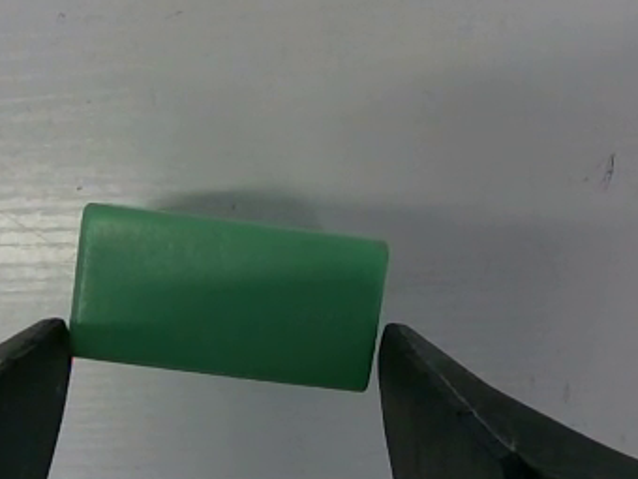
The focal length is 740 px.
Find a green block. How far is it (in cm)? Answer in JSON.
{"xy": [177, 290], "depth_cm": 14.4}
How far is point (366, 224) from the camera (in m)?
0.214
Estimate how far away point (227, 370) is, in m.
0.147
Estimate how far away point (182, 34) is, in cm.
20.9
